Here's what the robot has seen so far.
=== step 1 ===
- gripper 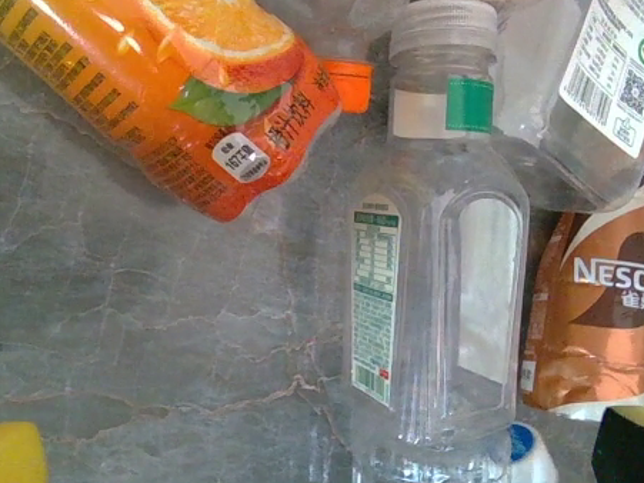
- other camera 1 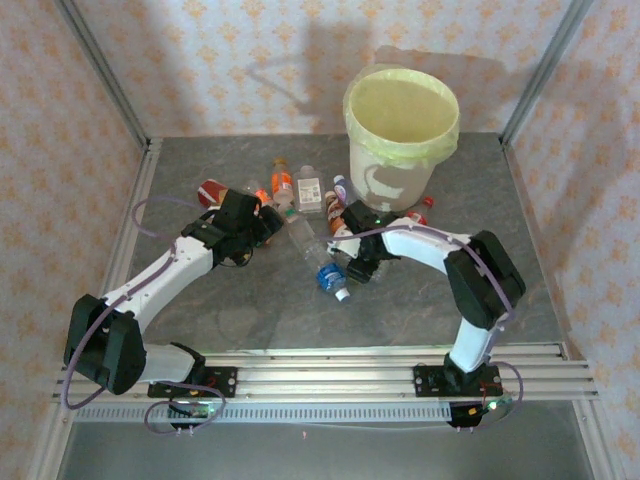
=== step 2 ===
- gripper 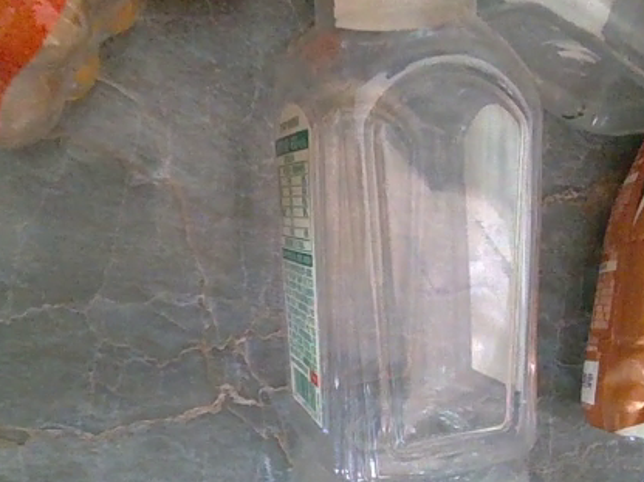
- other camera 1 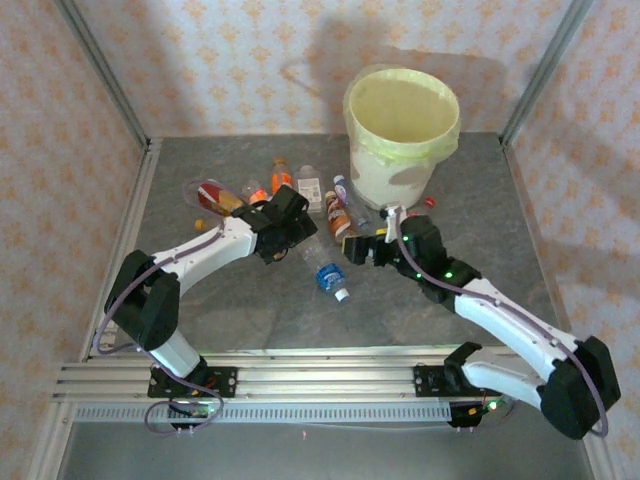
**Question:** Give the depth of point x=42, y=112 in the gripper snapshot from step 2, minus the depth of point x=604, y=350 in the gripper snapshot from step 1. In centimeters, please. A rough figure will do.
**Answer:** -13 cm

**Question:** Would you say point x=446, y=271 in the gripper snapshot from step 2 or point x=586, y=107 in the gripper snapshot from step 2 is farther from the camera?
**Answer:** Point x=586, y=107 in the gripper snapshot from step 2

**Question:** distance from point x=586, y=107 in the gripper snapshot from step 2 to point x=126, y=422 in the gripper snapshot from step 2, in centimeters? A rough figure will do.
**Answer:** 17 cm

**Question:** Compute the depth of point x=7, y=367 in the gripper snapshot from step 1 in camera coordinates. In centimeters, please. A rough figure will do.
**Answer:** 18 cm

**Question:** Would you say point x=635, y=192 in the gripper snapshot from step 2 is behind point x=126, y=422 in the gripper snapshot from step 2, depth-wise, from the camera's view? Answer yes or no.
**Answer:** Yes

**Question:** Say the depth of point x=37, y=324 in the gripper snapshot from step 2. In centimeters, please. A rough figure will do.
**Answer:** 16 cm

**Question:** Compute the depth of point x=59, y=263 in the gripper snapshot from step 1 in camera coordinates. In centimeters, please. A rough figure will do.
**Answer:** 18 cm

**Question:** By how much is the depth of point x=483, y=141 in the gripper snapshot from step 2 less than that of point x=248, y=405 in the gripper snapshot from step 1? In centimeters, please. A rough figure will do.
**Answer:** 9 cm

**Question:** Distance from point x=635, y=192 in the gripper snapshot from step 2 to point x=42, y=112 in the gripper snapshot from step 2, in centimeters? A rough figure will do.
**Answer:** 17 cm

